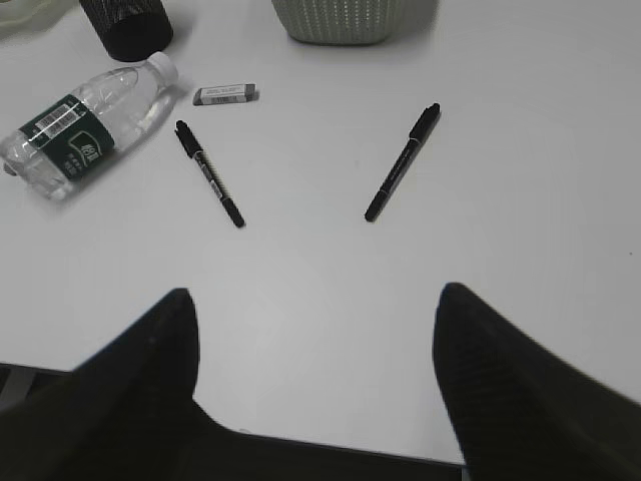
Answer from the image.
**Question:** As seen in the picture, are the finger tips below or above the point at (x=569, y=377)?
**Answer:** In the picture, the finger tips are above the point at (x=569, y=377).

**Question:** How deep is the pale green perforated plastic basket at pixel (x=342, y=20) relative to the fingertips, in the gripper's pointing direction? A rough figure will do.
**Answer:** Estimated 42 cm.

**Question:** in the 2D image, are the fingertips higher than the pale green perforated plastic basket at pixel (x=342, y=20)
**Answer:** No.

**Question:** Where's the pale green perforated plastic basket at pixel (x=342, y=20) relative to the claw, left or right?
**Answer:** Confirmed: right.

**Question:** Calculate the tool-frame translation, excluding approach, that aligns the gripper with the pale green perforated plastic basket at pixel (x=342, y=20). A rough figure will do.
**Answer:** You'd move 3 cm to the right and 5 cm up.

